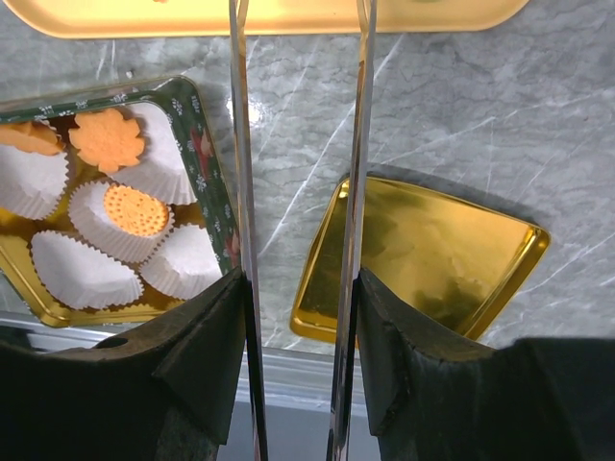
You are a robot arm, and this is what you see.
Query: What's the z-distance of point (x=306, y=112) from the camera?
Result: 10.2 in
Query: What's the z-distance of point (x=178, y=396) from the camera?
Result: 2.9 in
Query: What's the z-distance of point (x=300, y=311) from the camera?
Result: 14.2 in
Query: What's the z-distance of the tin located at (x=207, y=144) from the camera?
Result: 10.2 in
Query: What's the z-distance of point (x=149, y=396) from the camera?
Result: 2.5 in
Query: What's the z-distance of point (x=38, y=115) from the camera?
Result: 8.4 in
